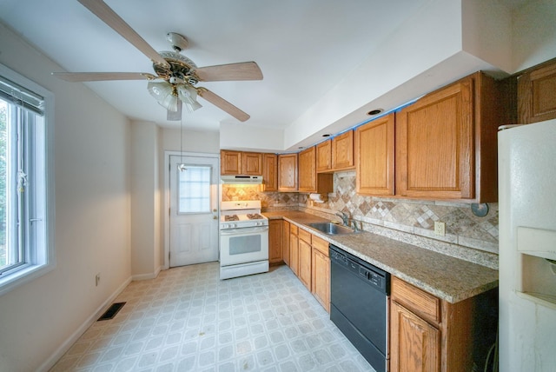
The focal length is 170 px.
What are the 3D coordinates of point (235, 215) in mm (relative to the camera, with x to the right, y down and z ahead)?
(-788, 545, 3252)

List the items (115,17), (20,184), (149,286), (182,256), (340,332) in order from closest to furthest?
(115,17) < (20,184) < (340,332) < (149,286) < (182,256)

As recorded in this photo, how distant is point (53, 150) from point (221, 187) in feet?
6.69

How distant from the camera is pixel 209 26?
112cm

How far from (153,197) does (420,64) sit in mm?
3492

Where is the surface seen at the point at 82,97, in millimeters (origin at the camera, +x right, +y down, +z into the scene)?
(-2020, -909, 1792)

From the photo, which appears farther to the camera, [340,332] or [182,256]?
[182,256]

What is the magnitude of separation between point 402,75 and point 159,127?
3472 millimetres

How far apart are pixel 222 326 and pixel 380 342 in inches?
57.9

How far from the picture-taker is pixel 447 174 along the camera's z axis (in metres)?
1.13

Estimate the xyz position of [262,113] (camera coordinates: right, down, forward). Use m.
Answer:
(-0.22, -1.04, 2.48)

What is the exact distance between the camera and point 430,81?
3.63 ft

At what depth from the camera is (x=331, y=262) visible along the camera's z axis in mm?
1831

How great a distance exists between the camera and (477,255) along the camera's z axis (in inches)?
47.5

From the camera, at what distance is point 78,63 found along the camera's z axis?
1466 mm

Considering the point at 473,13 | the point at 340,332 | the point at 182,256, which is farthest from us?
the point at 182,256

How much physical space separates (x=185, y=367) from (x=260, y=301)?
0.96m

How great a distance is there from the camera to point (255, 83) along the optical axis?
5.68ft

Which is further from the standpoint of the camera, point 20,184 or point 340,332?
point 340,332

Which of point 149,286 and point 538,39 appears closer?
point 538,39

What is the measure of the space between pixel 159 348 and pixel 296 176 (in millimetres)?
2746

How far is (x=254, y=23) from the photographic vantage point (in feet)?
3.61

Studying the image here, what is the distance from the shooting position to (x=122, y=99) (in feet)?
6.97
